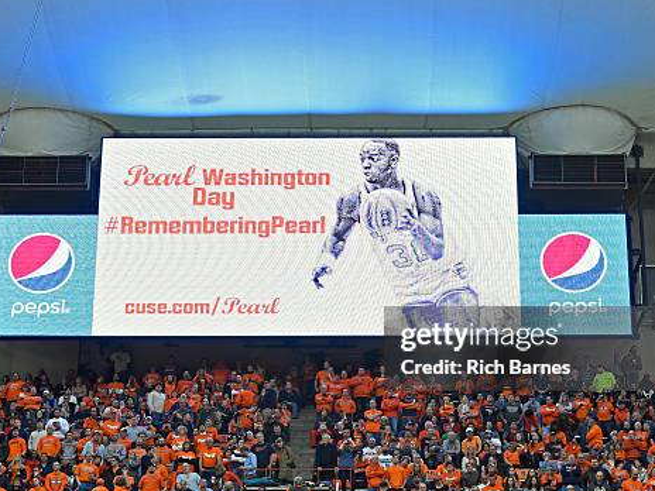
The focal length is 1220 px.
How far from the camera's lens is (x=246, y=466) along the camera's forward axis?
2370cm

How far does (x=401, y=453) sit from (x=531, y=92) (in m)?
10.3

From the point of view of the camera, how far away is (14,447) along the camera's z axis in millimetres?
24822

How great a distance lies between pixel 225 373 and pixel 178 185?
184 inches

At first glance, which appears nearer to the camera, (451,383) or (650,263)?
(451,383)

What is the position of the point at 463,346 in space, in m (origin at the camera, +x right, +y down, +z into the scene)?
(3.05, 2.26, 27.37)

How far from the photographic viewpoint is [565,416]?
85.8 feet

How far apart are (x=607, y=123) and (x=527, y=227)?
3.32 meters

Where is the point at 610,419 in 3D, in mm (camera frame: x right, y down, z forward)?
(6121, 3771, 26495)

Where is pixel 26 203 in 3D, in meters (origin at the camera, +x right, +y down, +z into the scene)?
(-7.74, -1.07, 31.24)

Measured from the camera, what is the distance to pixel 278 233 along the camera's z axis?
1139 inches

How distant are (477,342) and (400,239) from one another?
10.4 ft

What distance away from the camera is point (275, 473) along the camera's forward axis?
23.6 m

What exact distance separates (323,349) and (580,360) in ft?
21.0

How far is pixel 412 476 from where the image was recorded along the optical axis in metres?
22.8

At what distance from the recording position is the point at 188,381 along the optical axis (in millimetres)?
28243

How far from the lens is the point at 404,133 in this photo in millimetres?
31149

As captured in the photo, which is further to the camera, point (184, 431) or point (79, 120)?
point (79, 120)

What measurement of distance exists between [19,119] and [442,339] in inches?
462

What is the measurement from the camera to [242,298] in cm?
2854
